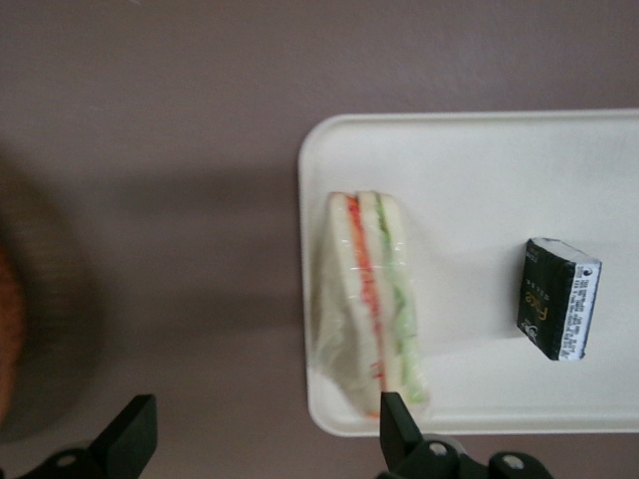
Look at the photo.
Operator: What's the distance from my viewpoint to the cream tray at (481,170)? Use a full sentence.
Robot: The cream tray at (481,170) sits 28.7 cm from the camera.
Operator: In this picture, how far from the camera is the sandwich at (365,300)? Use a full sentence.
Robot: Seen from the camera, the sandwich at (365,300) lies at a depth of 24.8 cm.
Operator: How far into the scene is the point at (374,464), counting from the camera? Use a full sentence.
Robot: Measured from the camera, the point at (374,464) is 36.0 cm away.
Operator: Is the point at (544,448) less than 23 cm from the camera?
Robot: No.
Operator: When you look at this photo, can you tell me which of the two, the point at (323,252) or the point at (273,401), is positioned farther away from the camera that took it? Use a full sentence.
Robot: Out of the point at (323,252) and the point at (273,401), the one further from the camera is the point at (273,401).
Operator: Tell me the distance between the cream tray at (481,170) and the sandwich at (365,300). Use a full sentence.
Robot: Taking depth into account, the cream tray at (481,170) and the sandwich at (365,300) are 13.4 cm apart.
